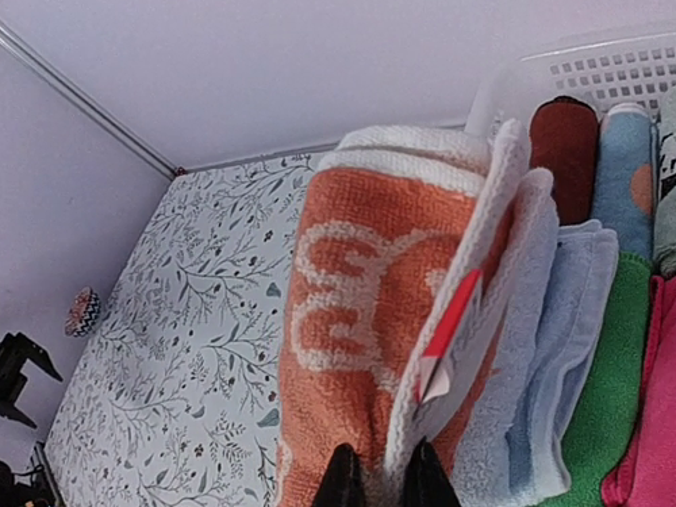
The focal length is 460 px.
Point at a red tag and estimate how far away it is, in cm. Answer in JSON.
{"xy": [436, 367], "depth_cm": 9.1}
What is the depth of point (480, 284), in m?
0.101
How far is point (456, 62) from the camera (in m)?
0.432
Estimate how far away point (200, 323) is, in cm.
59.5
